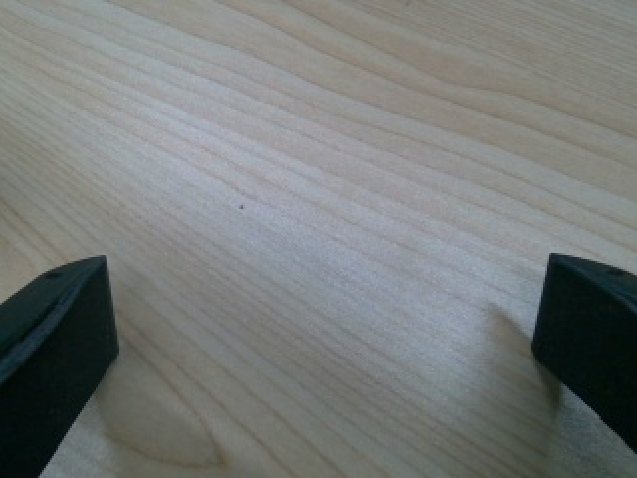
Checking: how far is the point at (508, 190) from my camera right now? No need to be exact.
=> About 16 centimetres.
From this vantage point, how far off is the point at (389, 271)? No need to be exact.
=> About 14 centimetres.
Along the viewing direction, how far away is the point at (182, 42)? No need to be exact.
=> About 19 centimetres.
